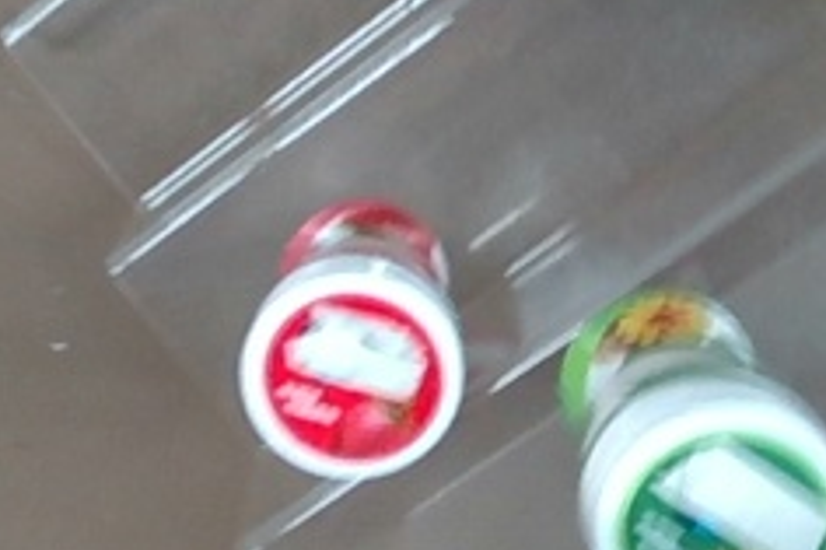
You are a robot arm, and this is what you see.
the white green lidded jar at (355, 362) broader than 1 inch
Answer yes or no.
yes
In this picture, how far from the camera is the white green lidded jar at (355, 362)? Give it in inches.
13.0 inches
